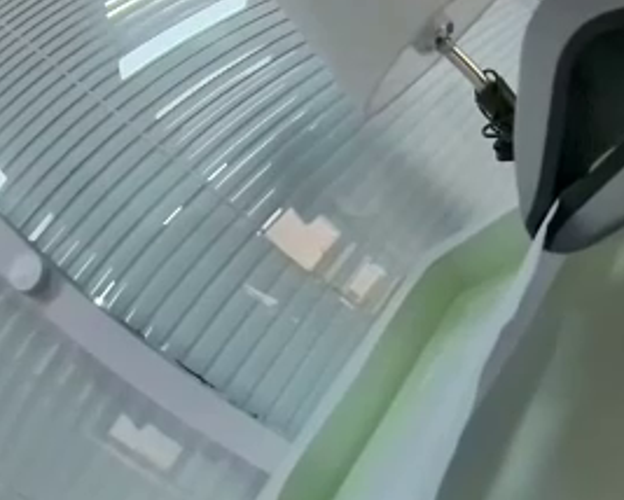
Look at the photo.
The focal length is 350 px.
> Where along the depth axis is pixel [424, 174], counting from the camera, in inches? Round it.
17 inches.
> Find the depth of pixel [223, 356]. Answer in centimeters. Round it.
31 centimeters.
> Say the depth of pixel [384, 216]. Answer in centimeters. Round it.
39 centimeters.
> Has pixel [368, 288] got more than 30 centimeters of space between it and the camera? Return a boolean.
True
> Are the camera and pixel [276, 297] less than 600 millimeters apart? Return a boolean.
True
